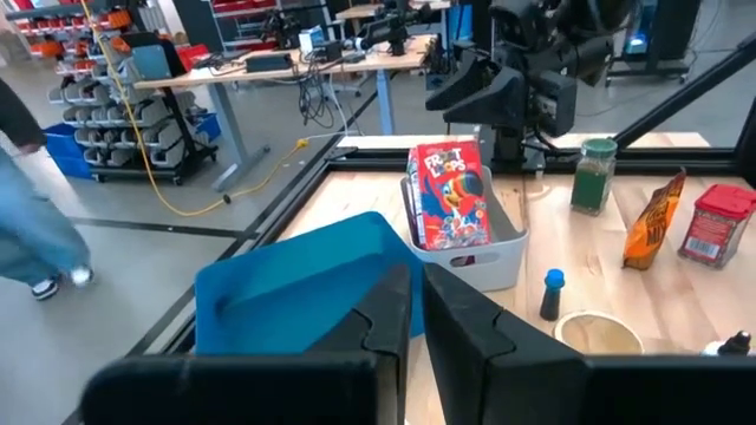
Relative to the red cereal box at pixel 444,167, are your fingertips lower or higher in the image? Lower
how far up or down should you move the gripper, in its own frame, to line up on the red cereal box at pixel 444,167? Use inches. Down: 1.6 in
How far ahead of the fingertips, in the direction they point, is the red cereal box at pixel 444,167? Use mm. ~327 mm
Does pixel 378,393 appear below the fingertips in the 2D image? Yes
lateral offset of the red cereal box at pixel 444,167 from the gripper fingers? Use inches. Right: 2.4 in
